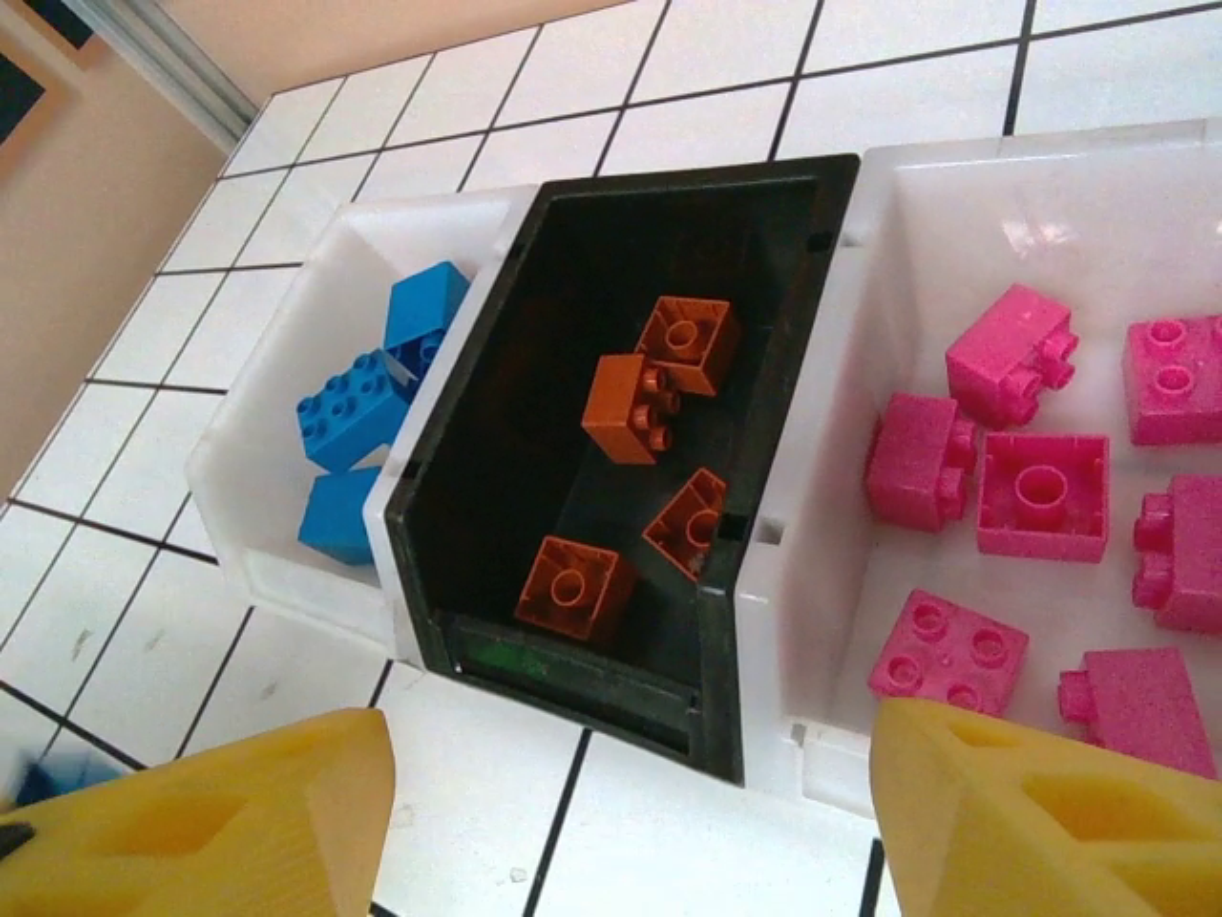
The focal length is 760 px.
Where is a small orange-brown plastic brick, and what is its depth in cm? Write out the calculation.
Position in the image: (634, 400)
Edges: (619, 463), (643, 355)
Size in pixels = √((643 - 619)² + (463 - 355)²) = 111 px
Actual size ≈ 4.3 cm
Distance from the camera = focal length · actual size / size in pixels = 760 · 4.3 / 111 = 29.4 cm
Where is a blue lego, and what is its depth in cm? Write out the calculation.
Position in the image: (333, 526)
Edges: (334, 557), (341, 471)
Size in pixels = √((341 - 334)² + (557 - 471)²) = 86 px
Actual size ≈ 3.7 cm
Distance from the camera = focal length · actual size / size in pixels = 760 · 3.7 / 86 = 32.7 cm
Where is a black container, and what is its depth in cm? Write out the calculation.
Position in the image: (506, 472)
Edges: (552, 709), (653, 174)
Size in pixels = √((653 - 552)² + (709 - 174)²) = 544 px
Actual size ≈ 18.1 cm
Distance from the camera = focal length · actual size / size in pixels = 760 · 18.1 / 544 = 25.3 cm
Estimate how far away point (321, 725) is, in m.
0.084
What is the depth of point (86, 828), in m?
0.064
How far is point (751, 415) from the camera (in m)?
0.198
